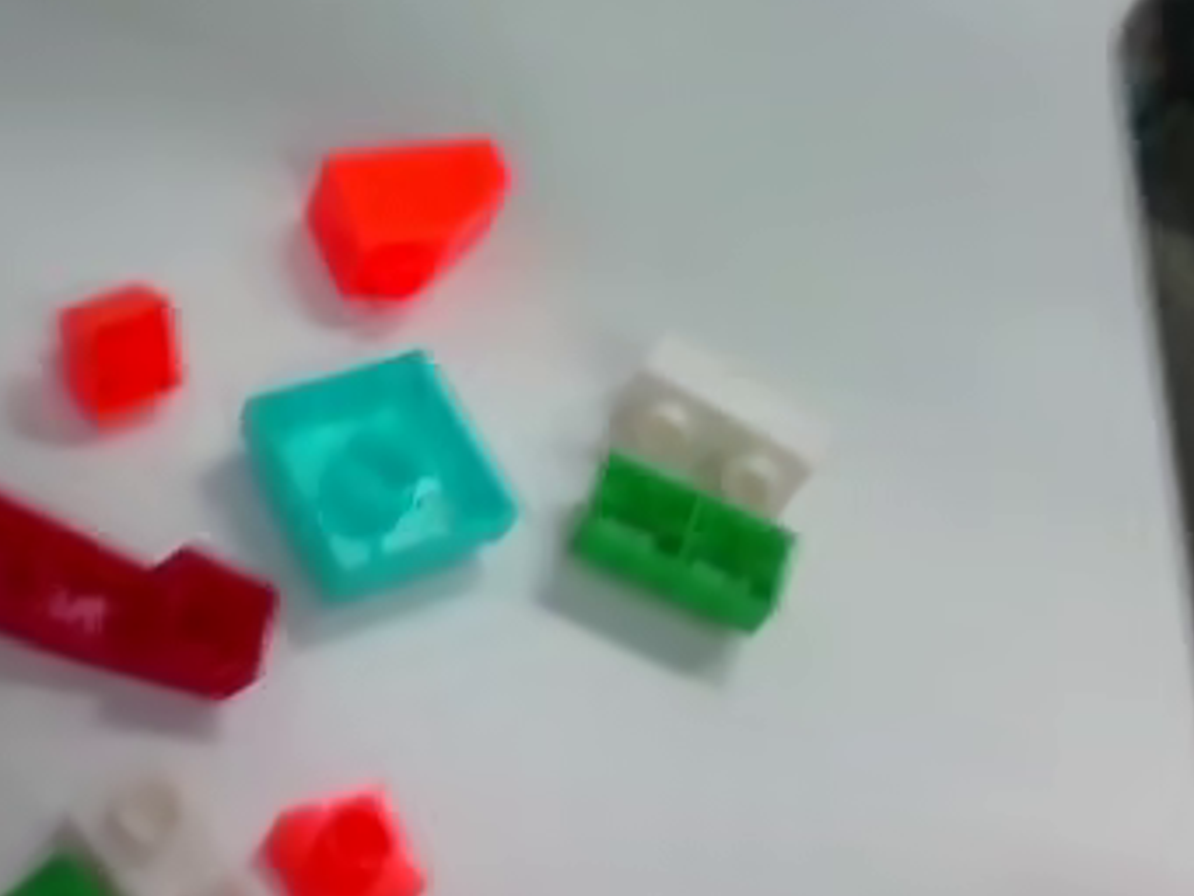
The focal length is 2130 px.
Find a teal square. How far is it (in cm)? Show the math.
Pixel: (379, 481)
Edge pixels: (329, 376), (426, 570)
Size in pixels = sqrt((426 - 329)^2 + (570 - 376)^2) = 217 px
True size ≈ 3.3 cm
Distance = focal length * true size / size in pixels = 2130 * 3.3 / 217 = 32.4 cm
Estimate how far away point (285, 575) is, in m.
0.31
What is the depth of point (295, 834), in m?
0.28
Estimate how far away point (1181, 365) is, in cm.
140.6
